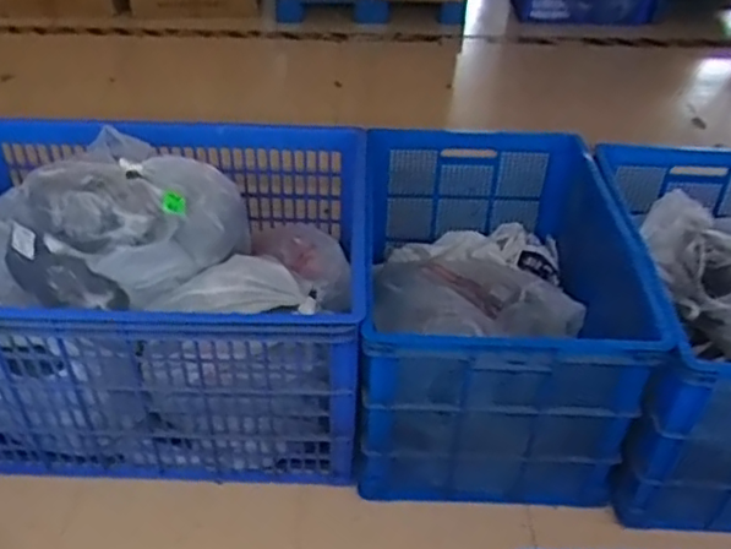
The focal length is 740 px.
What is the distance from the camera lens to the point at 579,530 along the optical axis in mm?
1652

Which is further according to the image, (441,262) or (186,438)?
(441,262)

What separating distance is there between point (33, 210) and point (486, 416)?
1.050 meters

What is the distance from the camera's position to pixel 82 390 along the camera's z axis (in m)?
1.450

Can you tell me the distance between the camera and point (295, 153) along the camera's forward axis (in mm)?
1891

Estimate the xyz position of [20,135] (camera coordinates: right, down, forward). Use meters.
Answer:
(-0.866, -0.349, 1.829)

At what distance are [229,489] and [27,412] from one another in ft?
1.536

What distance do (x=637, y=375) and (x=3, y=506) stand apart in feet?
4.615

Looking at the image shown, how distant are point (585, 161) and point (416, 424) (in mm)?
817

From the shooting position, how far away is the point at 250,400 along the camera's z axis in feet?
4.922

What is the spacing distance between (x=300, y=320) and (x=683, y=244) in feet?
3.432

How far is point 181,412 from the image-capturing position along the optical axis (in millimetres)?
1513

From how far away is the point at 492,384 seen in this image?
4.751 feet

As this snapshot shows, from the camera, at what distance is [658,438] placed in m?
1.526

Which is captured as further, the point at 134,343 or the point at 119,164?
the point at 119,164

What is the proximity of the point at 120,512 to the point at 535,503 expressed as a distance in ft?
3.102

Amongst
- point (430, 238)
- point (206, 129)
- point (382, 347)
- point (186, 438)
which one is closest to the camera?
point (382, 347)

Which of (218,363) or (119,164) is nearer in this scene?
(218,363)

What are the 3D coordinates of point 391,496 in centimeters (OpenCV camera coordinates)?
(5.7, 49.7, 166.1)

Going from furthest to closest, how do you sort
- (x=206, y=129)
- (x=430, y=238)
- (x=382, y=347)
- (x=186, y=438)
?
1. (x=430, y=238)
2. (x=206, y=129)
3. (x=186, y=438)
4. (x=382, y=347)

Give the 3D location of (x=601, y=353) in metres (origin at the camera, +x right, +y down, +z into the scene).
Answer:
(0.438, 0.147, 1.393)

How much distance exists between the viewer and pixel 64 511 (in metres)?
1.686

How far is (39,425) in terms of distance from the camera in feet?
5.050
